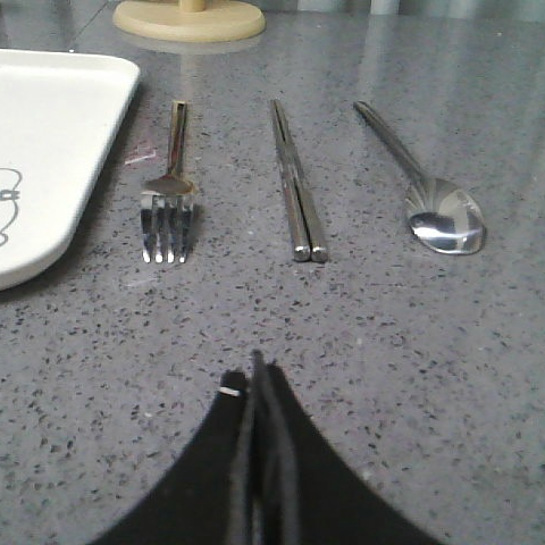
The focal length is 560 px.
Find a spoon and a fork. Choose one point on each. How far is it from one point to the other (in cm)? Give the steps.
Spoon: pixel (444, 216), depth ≈ 27.0 cm
Fork: pixel (166, 195), depth ≈ 24.3 cm
Difference in the image plane ≈ 13.0 cm
Depth difference = 27.0 - 24.3 = 2.7 cm
Distance = sqrt(difference in the image plane^2 + depth difference^2) = sqrt(13.0^2 + 2.7^2) = 13.3 cm
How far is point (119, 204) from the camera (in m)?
0.267
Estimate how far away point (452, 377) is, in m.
0.188
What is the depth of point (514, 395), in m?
0.183
